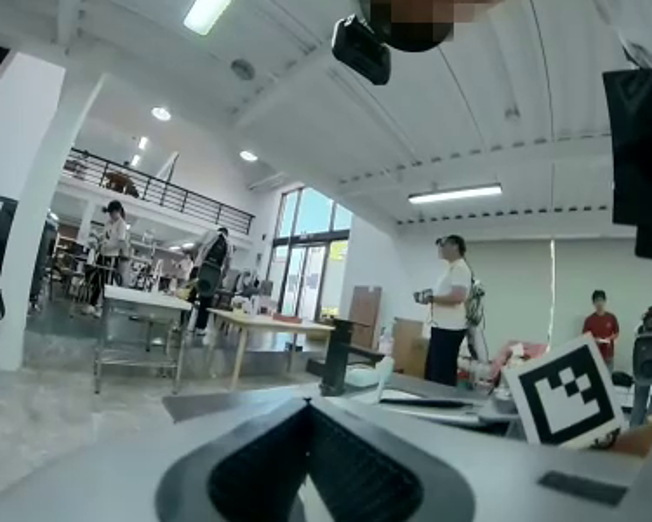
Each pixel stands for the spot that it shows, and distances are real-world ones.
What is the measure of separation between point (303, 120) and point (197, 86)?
44.71 inches

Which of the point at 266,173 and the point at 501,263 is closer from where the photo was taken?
the point at 501,263

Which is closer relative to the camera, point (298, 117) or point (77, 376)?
point (77, 376)

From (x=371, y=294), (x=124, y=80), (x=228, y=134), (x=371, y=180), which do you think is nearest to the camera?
(x=124, y=80)

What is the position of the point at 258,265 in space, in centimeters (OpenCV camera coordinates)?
(-146.4, 8.9, 550.1)

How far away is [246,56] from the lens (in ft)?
5.92

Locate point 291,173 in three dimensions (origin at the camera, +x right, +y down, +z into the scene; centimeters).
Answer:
(-43.0, -111.8, 320.3)

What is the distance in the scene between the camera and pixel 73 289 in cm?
298.0

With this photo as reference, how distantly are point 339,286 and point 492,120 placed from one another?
3.75 m

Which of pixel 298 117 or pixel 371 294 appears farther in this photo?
pixel 371 294

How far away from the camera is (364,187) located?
140.40 inches

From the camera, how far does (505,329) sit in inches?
143.60

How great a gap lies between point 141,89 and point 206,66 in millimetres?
635

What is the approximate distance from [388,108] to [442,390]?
238.8 cm

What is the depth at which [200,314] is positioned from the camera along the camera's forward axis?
9.237 feet

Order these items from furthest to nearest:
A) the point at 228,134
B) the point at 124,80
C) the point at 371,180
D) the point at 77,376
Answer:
the point at 371,180, the point at 228,134, the point at 124,80, the point at 77,376

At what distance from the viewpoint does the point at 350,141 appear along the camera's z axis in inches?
112.78

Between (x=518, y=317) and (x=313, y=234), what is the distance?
4000 mm

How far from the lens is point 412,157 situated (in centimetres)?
295.2

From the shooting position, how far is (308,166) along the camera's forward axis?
338.8cm

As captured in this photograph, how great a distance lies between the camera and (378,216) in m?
4.51

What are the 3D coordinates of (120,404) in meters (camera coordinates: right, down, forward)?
(-1.417, 0.994, 1.346)

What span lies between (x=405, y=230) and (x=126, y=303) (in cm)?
450.3
